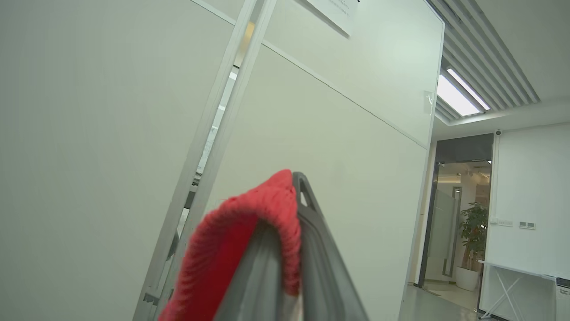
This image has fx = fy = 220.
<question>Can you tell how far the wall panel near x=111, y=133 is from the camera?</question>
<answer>500 mm</answer>
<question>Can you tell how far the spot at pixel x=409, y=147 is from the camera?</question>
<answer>1015 mm</answer>
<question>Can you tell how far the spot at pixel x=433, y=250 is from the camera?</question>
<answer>3314 mm</answer>
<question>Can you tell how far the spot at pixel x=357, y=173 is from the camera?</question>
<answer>846 mm</answer>
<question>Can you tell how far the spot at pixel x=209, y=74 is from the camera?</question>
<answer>608 mm</answer>
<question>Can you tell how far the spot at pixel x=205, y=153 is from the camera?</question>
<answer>599 mm</answer>
